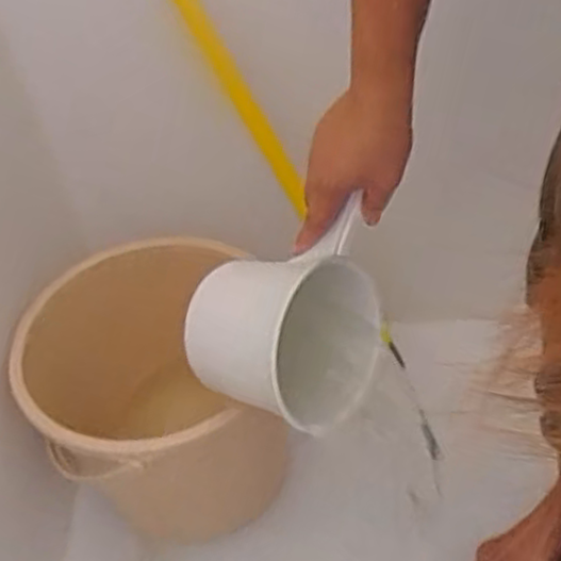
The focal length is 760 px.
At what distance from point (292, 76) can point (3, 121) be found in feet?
0.982

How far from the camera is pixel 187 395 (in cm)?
94.4

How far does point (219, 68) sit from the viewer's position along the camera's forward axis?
0.790 m

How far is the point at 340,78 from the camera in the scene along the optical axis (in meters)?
0.791

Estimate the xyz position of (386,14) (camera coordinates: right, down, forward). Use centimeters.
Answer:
(6.9, -16.8, 52.8)

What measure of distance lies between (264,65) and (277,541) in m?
0.523

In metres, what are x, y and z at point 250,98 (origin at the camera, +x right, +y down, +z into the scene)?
(-0.029, -0.175, 0.795)

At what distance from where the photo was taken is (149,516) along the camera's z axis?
0.922 m

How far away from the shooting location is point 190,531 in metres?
0.910

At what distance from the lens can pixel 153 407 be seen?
92.3 cm

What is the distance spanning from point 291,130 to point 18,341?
356 mm

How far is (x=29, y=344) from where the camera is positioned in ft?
2.659

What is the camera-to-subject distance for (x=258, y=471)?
93.6 cm

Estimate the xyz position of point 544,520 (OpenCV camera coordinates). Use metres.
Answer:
(0.287, 0.259, 0.793)

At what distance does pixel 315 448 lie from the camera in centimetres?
93.2

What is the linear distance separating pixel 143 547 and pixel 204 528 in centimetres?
7.8
